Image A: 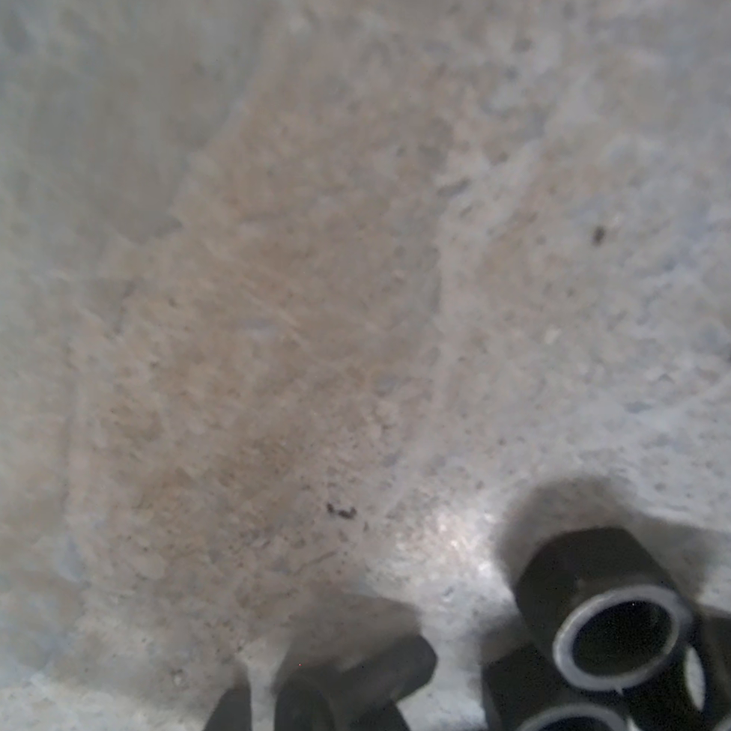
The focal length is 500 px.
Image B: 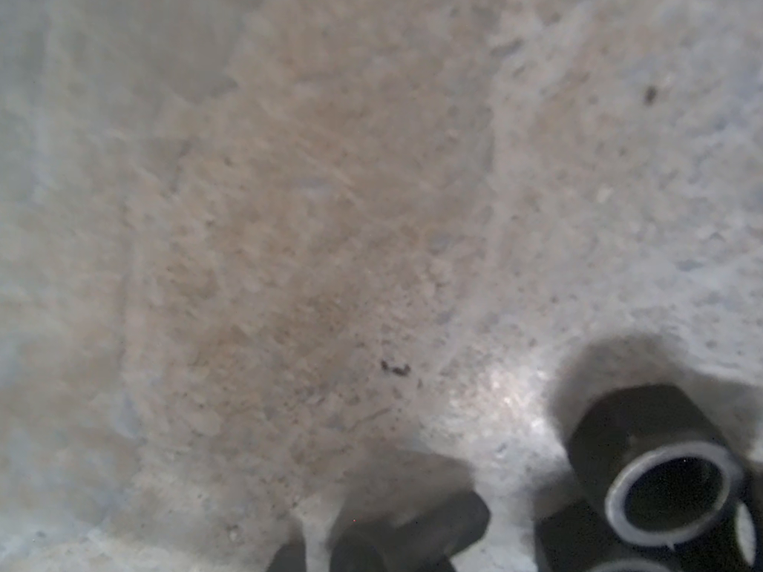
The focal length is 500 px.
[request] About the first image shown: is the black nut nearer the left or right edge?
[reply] Right
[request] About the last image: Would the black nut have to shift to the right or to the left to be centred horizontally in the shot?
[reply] Left
